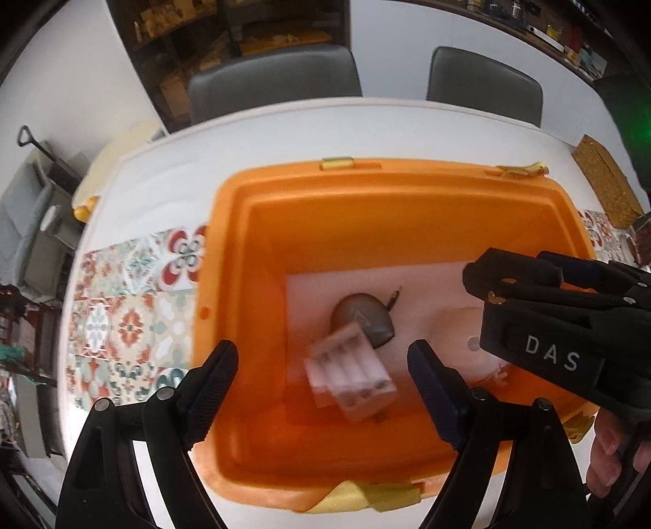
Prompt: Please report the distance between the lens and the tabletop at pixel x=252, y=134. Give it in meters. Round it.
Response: 0.40 meters

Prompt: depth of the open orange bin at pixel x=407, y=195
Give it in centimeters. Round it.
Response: 16 centimeters

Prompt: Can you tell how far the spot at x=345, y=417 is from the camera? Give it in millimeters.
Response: 209 millimeters

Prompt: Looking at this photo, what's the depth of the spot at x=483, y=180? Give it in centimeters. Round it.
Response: 14 centimeters

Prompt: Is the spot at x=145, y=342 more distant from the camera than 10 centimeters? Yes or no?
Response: Yes

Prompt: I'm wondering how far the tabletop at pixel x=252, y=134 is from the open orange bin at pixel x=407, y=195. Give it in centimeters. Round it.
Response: 37 centimeters

